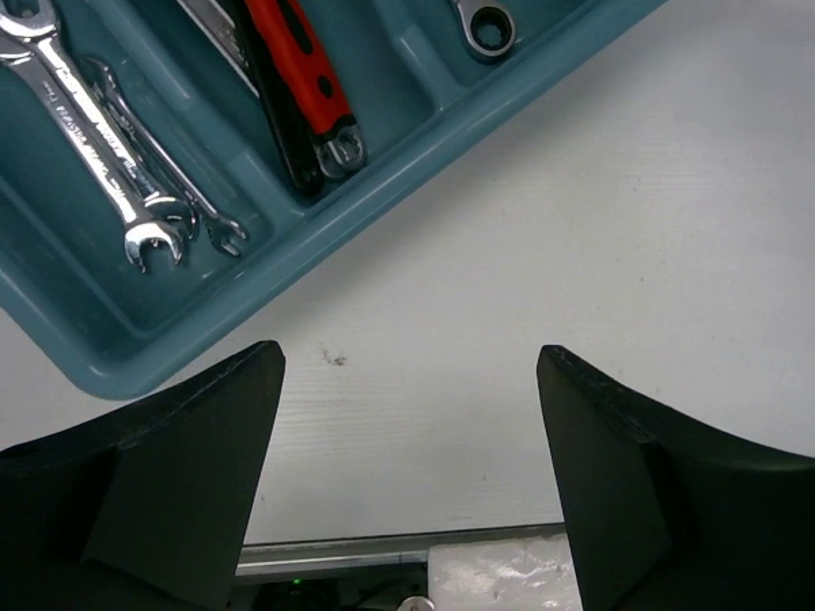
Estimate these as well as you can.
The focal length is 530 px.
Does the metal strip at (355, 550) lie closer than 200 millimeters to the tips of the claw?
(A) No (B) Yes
(A)
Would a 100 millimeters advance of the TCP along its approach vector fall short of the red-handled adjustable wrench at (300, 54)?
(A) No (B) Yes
(B)
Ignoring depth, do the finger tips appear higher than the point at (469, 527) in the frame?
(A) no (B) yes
(B)
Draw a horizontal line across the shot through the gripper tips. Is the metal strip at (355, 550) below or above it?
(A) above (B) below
(B)
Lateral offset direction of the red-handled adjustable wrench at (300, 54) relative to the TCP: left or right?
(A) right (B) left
(B)
